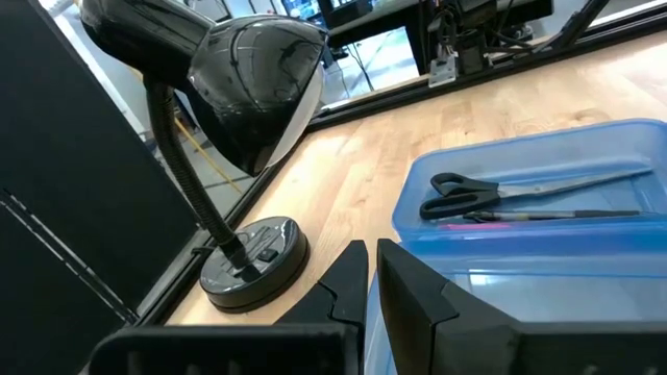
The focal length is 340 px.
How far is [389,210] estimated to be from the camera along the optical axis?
1.345ft

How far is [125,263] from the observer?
2128mm

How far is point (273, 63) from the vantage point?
9.55 inches

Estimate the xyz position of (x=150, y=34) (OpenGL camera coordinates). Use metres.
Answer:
(-0.133, 0.112, -0.238)

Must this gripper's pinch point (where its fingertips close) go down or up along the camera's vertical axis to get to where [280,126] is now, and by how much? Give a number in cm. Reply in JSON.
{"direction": "up", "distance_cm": 6.5}

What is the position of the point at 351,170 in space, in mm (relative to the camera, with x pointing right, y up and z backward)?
(24, 35, -542)

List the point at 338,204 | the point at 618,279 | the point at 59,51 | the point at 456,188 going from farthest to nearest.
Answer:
the point at 59,51 → the point at 338,204 → the point at 456,188 → the point at 618,279

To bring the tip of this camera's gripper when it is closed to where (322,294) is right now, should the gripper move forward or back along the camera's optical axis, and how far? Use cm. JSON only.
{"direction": "back", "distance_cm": 4.1}

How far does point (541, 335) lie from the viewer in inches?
1.38

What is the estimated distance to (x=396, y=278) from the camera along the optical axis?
81mm

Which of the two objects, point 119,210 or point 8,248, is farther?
point 119,210

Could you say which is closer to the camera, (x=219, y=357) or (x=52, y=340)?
(x=219, y=357)

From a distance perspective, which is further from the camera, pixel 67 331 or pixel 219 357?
pixel 67 331

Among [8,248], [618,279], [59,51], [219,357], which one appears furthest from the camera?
[59,51]

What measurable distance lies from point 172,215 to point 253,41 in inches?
103.31

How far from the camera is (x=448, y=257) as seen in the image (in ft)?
0.958

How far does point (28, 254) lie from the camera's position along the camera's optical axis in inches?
65.33

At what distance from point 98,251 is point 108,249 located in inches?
2.63

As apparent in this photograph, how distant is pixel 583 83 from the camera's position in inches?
18.93

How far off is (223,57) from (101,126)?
8.008ft

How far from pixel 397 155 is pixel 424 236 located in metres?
0.248

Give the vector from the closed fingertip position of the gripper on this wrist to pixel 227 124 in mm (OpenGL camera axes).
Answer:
(-90, 69, -137)

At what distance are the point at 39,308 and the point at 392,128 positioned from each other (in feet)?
6.567

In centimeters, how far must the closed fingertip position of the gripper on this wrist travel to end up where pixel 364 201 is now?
34.3

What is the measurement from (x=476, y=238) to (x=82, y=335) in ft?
7.443

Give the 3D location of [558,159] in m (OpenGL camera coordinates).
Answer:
(0.225, 0.033, -0.340)

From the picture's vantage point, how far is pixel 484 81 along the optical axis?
631 mm
